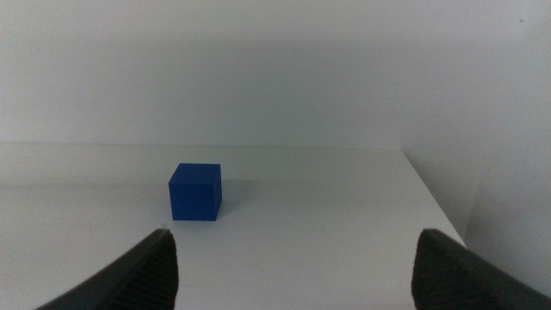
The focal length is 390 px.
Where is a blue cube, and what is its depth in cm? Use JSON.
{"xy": [195, 180], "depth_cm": 44.1}
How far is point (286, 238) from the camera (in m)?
0.431
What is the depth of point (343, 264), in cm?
39.2
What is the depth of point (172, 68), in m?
0.604
